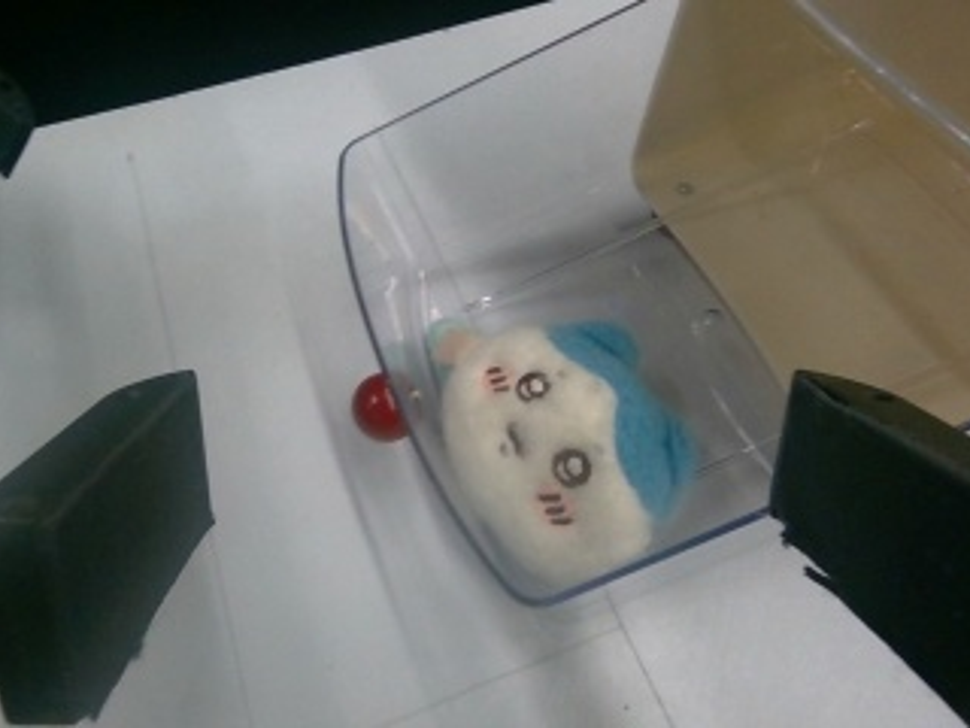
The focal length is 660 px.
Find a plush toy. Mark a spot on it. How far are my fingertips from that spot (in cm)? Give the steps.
Where the fingertips would meet: at (481, 401), depth ≈ 11.2 cm
Plush toy: at (571, 450), depth ≈ 14.6 cm
Forward = object depth - fingertip depth = 14.6 - 11.2 = 3.4 cm
Right of the fingertips ≈ 2.3 cm
Down from the fingertips ≈ 1.3 cm
Distance = √(forward² + right² + down²) = √(3.4² + 2.3² + 1.3²) = 4.3 cm
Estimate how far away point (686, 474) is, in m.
0.15
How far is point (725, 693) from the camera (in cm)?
15.4
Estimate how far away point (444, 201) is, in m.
0.24
